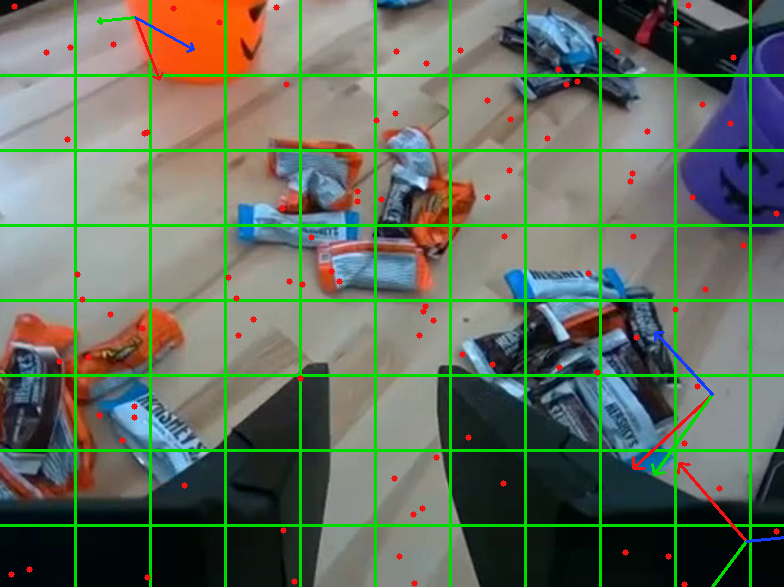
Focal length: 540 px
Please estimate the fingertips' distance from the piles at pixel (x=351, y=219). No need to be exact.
Around 315 millimetres

